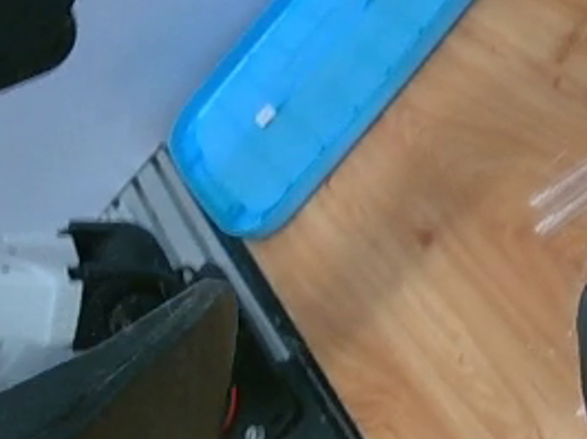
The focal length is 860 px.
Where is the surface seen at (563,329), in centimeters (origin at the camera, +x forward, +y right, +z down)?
(48.1, 15.6, 6.4)

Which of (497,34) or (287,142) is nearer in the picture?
(497,34)

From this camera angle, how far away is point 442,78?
662 mm

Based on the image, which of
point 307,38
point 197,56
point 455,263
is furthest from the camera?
point 197,56

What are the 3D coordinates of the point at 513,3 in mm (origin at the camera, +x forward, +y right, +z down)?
(646, 170, -169)

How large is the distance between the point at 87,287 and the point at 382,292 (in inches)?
7.56

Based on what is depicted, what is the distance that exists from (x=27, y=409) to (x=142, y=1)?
787 millimetres

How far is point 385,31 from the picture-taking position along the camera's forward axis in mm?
725

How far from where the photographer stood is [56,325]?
1.851ft

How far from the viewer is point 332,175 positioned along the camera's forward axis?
704mm

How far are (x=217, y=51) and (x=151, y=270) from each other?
0.364 m

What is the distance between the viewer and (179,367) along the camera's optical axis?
12.1 centimetres

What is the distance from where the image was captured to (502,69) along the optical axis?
61.9 centimetres

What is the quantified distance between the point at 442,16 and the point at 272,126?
188mm

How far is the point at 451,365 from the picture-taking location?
0.529 metres

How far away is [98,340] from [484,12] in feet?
1.229

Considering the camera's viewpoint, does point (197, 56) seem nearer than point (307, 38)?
No

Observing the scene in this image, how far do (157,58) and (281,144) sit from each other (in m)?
0.193

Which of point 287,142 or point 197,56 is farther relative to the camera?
point 197,56

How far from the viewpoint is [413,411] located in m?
0.533

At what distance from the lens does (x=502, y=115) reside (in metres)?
0.597

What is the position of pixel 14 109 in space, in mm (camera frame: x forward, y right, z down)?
(851, -256, -104)

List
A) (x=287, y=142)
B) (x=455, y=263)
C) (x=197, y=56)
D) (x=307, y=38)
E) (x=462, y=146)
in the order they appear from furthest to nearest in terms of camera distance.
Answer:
(x=197, y=56)
(x=307, y=38)
(x=287, y=142)
(x=462, y=146)
(x=455, y=263)
